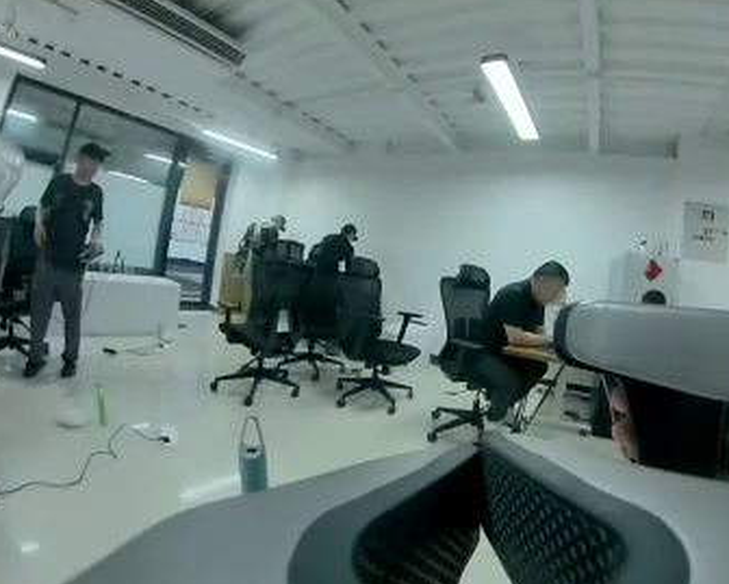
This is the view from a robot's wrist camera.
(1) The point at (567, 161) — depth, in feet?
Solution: It's 9.5 ft away.
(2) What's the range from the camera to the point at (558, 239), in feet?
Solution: The depth is 9.6 ft.
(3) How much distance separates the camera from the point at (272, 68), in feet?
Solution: I'd say 10.0 ft.
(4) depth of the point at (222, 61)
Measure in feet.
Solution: Maybe 7.9 ft.
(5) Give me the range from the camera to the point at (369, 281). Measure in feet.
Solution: Roughly 9.5 ft.
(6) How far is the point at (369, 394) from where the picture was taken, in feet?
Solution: I'd estimate 9.1 ft.
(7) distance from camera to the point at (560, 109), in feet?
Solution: Looks like 8.2 ft.
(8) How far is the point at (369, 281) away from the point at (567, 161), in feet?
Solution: My estimate is 8.1 ft.
